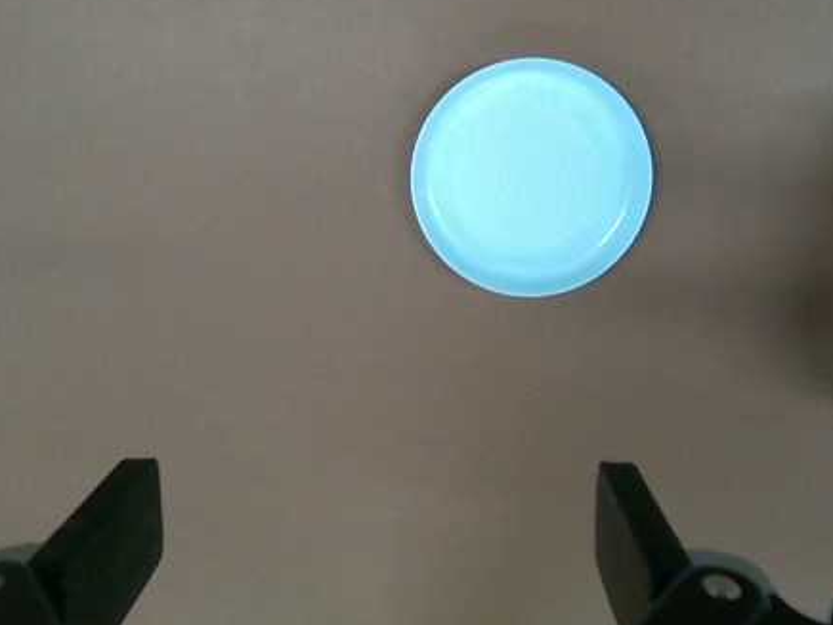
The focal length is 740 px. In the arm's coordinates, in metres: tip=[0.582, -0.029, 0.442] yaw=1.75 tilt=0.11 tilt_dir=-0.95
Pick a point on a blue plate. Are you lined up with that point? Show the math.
Blue plate: pixel (530, 169)
Going straight down, the gripper lands at: (467, 226)
Gap right in the picture ≈ 0.051 m
Gap up in the picture ≈ 0.046 m
Picture right, in the arm's axes = (cos(yaw), sin(yaw)) = (cos(1.75), sin(1.75)) = (-0.178, 0.984)
Picture up, in the arm's axes = (-sin(yaw), cos(yaw)) = (-0.984, -0.178)
Move = gap right × picture right + gap up × picture up = 0.051 × (-0.178, 0.984) + 0.046 × (-0.984, -0.178) = (-0.054, 0.042) m
New position = tip + move = (0.582, -0.029) + (-0.054, 0.042) = (0.528, 0.013) m
Distance to move = √((-0.054)² + 0.042²) = 0.068 m
Lined up (within 0.02 m)? 0.068 ≥ 0.02, so no
